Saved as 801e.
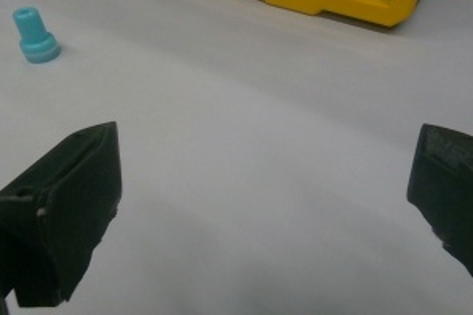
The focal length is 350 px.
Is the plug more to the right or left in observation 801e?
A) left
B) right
A
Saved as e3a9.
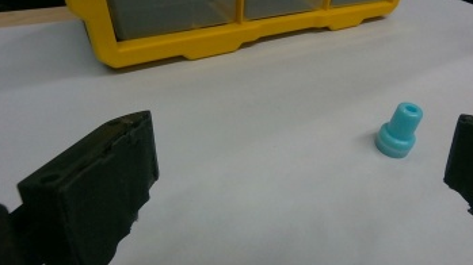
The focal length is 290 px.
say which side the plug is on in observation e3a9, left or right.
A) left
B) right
B
